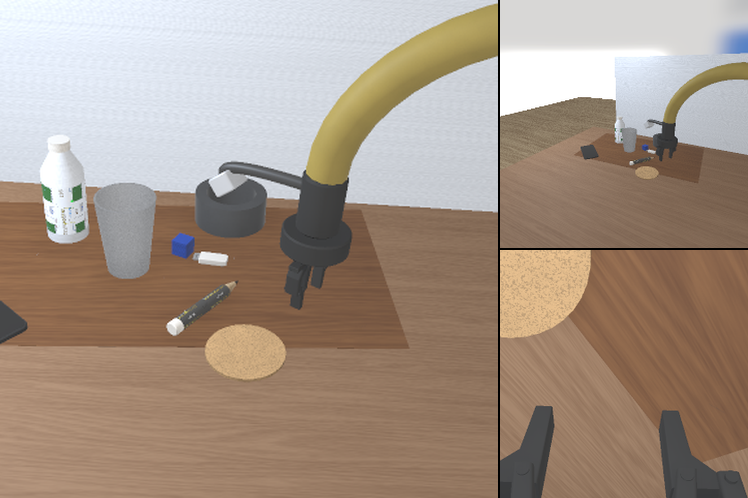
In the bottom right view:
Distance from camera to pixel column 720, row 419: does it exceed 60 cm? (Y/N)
N.

